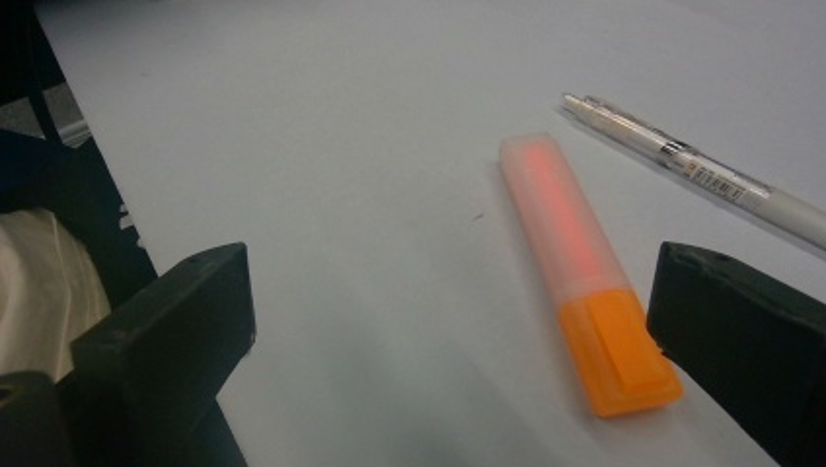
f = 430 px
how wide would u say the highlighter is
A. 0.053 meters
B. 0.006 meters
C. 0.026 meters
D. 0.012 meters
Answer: C
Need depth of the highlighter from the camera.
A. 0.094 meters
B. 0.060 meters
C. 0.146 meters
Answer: C
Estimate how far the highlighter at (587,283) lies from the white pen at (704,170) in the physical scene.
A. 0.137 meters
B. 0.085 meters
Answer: B
